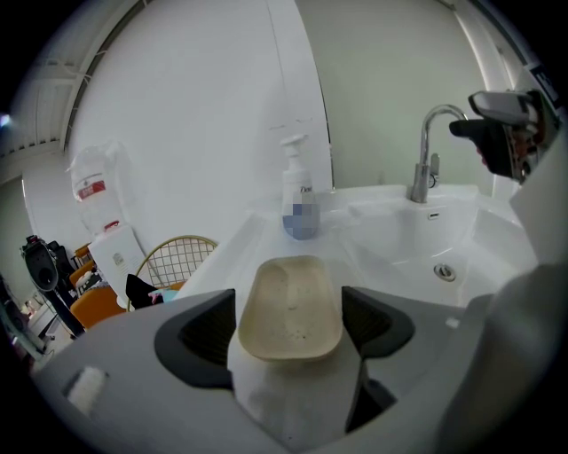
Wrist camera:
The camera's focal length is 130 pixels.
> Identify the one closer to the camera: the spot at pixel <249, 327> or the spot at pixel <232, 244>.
spot at pixel <249, 327>
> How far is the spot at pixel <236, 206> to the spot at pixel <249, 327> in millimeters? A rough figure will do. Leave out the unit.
375
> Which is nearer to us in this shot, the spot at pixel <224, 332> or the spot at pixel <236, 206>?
spot at pixel <224, 332>
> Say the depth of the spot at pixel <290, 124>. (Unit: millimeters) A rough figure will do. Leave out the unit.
302
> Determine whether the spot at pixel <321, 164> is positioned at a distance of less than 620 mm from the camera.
Yes.
